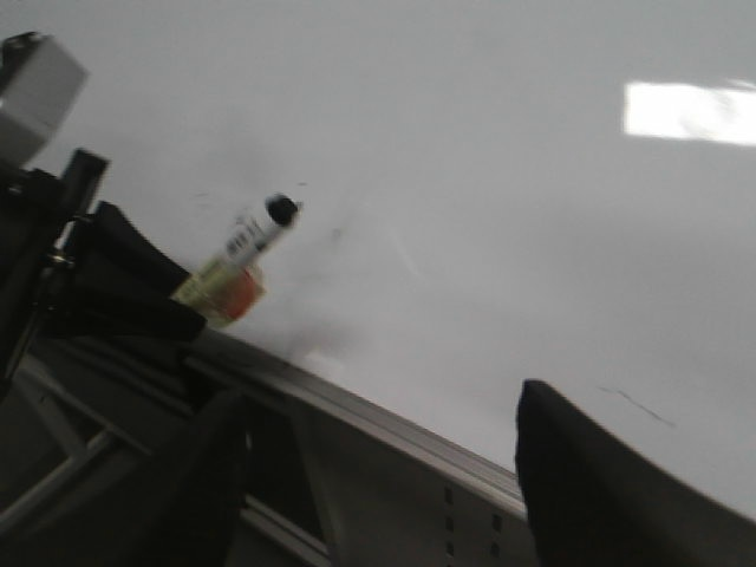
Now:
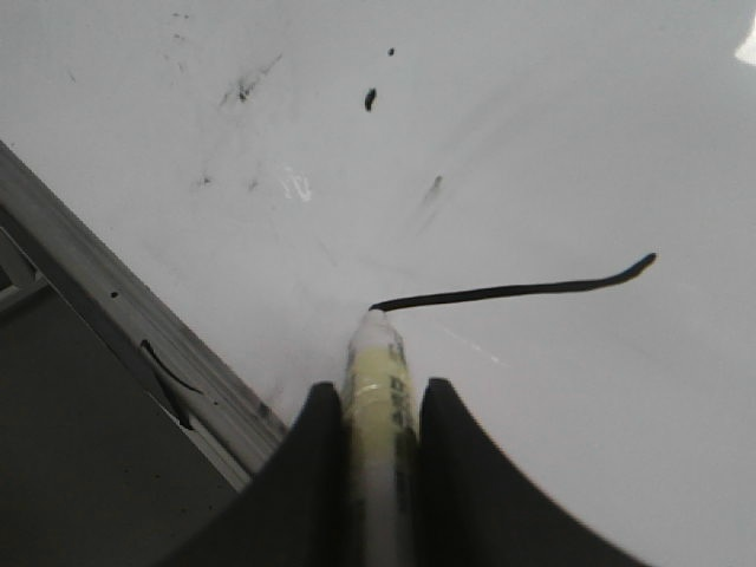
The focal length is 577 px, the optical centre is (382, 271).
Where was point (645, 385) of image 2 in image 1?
[438, 284]
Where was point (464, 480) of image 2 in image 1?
on the gripper
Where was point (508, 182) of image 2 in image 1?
[366, 221]
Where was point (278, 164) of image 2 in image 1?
hidden
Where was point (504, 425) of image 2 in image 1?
[391, 324]
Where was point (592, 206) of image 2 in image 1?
[400, 220]
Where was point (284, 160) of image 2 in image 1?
hidden
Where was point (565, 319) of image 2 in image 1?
[402, 269]
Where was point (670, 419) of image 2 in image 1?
[451, 294]
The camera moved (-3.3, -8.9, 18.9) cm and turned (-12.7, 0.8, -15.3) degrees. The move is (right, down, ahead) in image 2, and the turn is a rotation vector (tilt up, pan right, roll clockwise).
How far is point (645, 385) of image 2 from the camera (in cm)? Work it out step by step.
Match in image 1: (438, 284)
Lens distortion: small
Corrected for the turn = (438, 284) rotated by (12.7, -0.8, 15.3) degrees = (443, 170)
Parallax in y = 170 − 385 = -215 px
Pixels from centre = 170 − 271 = -101 px
Depth = (focal length × move down − pixels from centre × move ahead) / parallax = (577 × (-8.9) − (-101) × 18.9) / (-215) = (-5135.3 − (-1908.9)) / (-215) = -3226.4 / (-215) = 15.0 cm
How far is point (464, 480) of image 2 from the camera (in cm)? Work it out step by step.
Match in image 1: it moves with the camera, so can't triangulate
Estimated depth ≈ 7.8 cm
